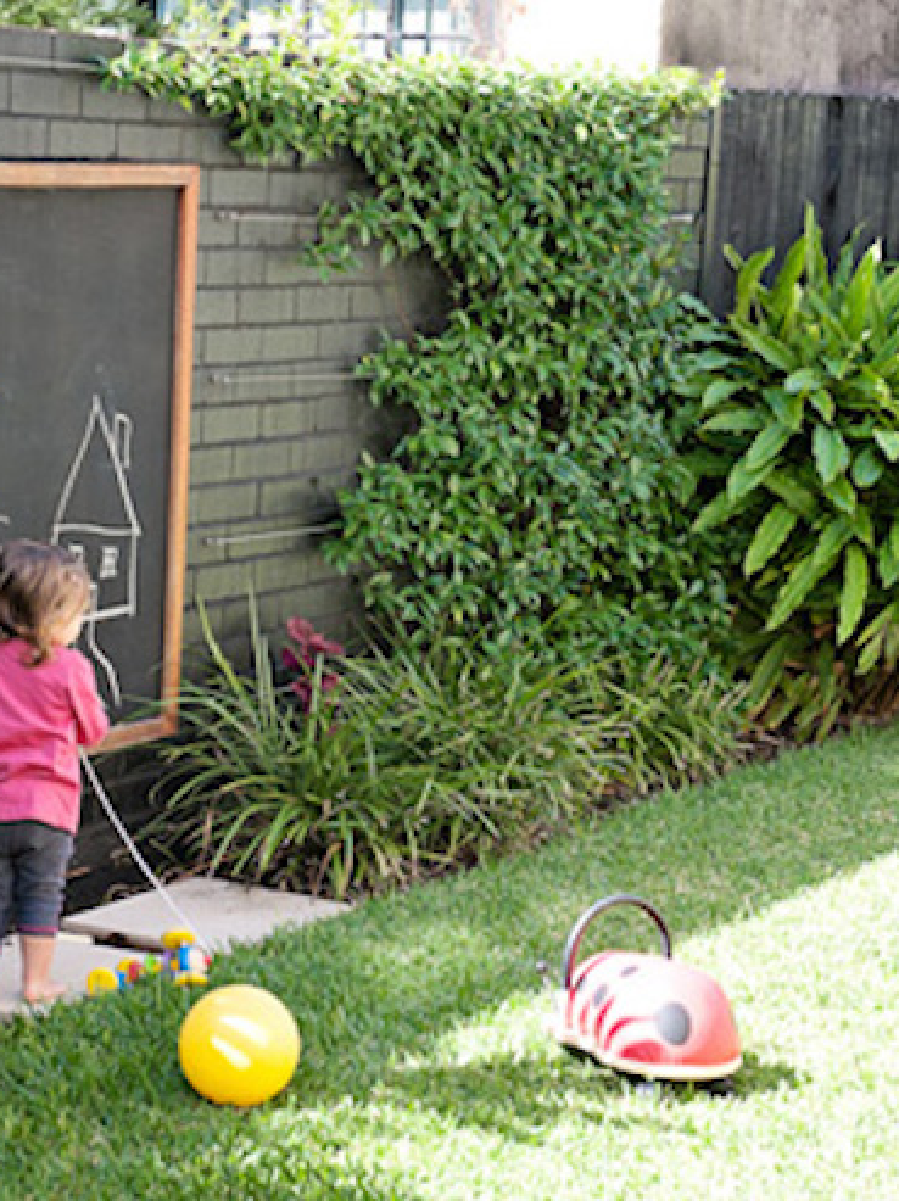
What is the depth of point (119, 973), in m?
5.480
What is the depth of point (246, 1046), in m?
4.520
